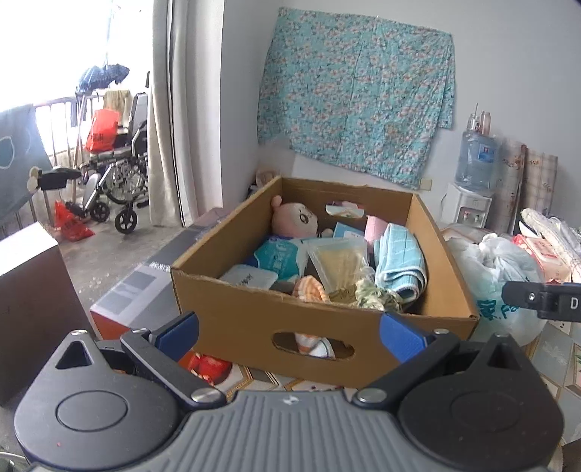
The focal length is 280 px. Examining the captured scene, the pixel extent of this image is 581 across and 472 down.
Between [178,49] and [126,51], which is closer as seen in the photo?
[178,49]

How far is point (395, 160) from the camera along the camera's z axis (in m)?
1.803

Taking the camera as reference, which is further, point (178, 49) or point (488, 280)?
point (178, 49)

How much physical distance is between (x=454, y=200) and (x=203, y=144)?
5.317 feet

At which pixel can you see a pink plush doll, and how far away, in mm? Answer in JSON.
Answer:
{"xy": [294, 219], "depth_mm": 507}

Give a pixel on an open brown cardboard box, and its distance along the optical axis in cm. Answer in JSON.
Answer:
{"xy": [320, 322], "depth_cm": 23.3}

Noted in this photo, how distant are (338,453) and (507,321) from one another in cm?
35.3

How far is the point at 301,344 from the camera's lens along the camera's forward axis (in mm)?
290

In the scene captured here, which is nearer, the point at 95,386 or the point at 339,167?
the point at 95,386

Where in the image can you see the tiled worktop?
(550, 352)

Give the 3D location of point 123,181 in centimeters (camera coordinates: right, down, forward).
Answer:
(-104.6, -35.6, 152.4)

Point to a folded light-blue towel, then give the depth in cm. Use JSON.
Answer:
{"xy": [399, 266], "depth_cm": 38.1}

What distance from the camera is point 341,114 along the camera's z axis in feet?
5.844

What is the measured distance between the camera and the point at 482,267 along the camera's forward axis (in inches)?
12.23

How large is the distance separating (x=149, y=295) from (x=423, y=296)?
1.509 feet

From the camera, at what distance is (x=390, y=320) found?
123 millimetres

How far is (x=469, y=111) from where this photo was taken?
1498mm

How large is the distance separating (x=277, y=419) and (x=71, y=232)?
80.24 inches

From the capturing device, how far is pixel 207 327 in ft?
0.914

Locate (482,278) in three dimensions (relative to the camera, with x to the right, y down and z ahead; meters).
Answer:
(0.254, 0.053, 0.305)

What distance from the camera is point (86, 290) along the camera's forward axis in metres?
1.083
